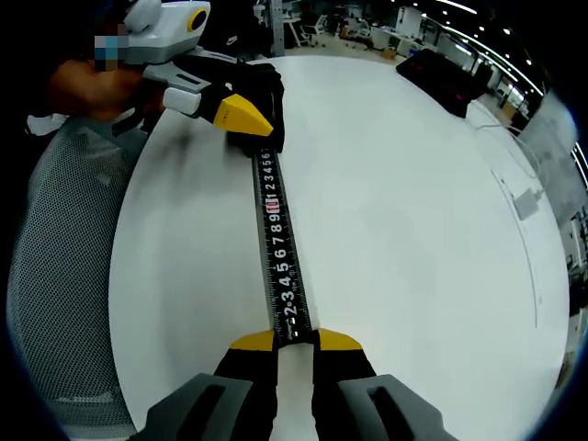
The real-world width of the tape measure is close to 2.2 cm.
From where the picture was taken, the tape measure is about 11.6 cm away.
